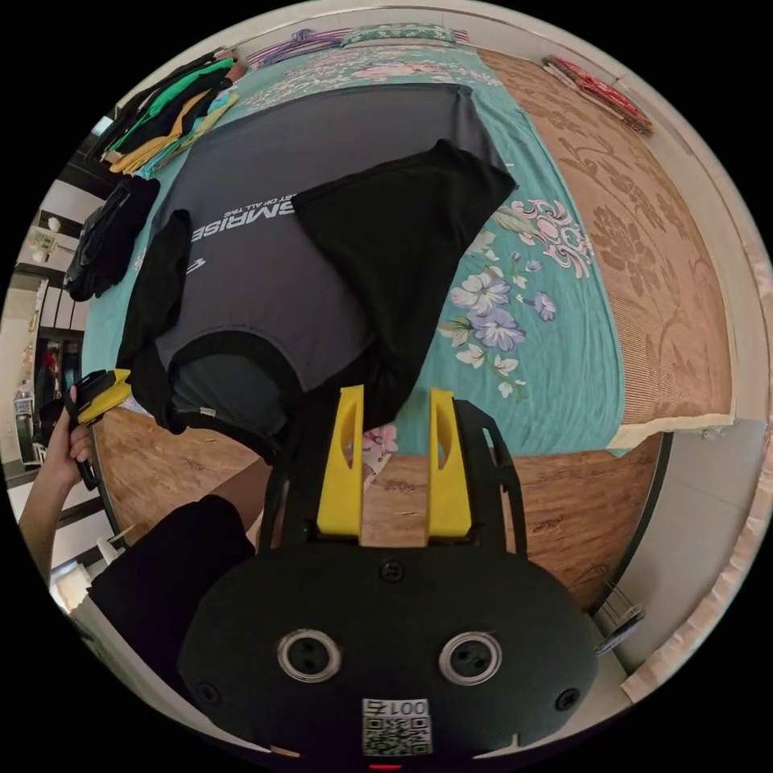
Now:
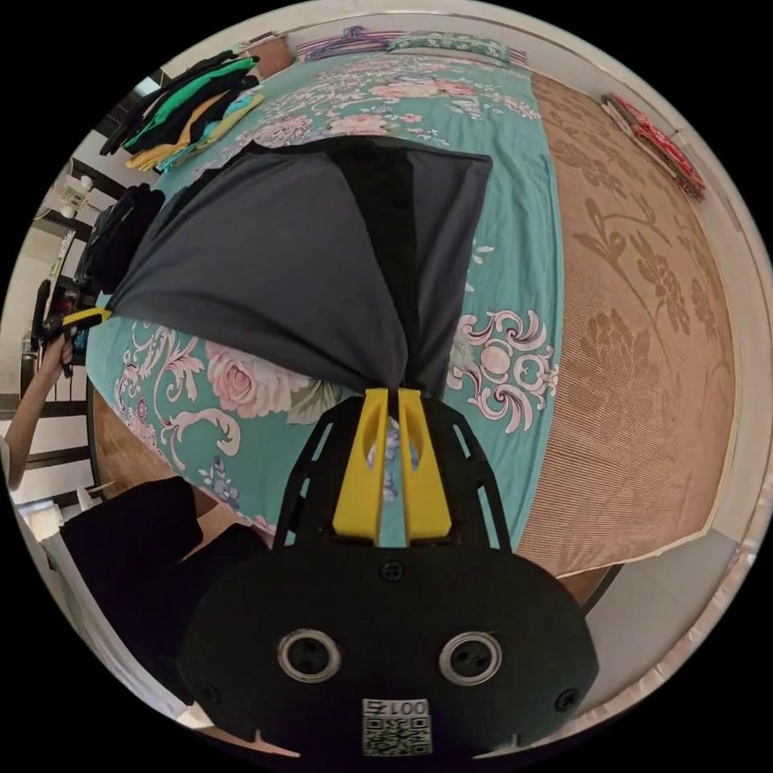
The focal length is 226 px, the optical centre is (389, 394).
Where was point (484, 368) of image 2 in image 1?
[543, 232]
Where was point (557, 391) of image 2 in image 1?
[594, 253]
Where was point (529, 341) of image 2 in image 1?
[562, 219]
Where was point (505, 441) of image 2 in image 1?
[579, 284]
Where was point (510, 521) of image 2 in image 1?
[610, 351]
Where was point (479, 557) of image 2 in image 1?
on the gripper
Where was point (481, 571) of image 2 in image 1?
on the gripper
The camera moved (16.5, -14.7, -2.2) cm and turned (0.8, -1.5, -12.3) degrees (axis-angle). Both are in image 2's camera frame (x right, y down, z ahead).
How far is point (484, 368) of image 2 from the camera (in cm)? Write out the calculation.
In image 1: (543, 232)
Lens distortion: too large to triangulate
Depth by eye ≈ 25.2 cm
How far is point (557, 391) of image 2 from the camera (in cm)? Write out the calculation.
In image 1: (594, 253)
Lens distortion: too large to triangulate
Depth by eye ≈ 24.4 cm
